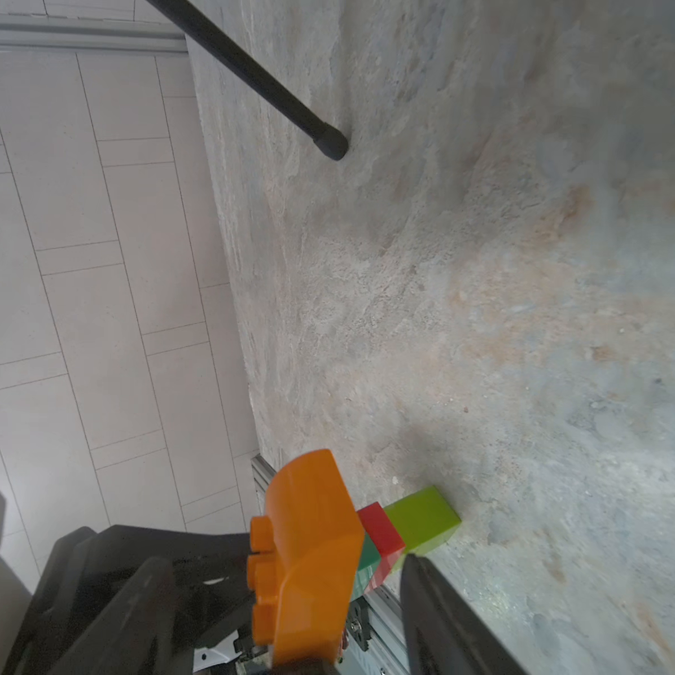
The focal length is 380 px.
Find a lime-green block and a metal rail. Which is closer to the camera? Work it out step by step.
Lime-green block: pixel (423, 516), depth ≈ 28.4 cm
Metal rail: pixel (122, 34), depth ≈ 60.6 cm
Depths: 28.4 < 60.6
Closer: lime-green block
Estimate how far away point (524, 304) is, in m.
0.199
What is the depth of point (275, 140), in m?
0.413
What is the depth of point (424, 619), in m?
0.079
